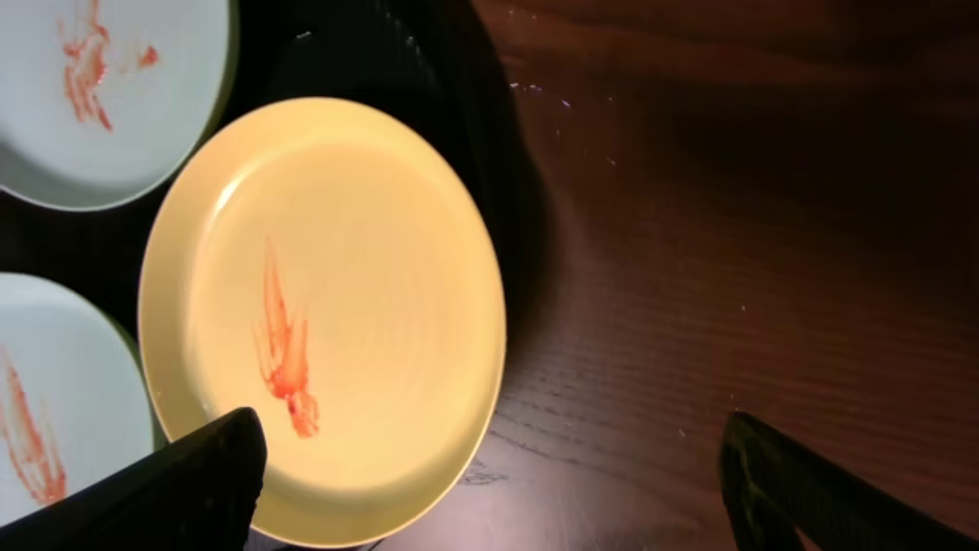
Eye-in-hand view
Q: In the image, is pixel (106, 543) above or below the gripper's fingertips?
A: below
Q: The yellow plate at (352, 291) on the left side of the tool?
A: yes
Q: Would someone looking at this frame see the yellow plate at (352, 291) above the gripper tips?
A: yes
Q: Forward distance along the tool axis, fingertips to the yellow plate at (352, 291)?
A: roughly 12.2 centimetres
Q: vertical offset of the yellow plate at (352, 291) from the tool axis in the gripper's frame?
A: 2.6 centimetres down
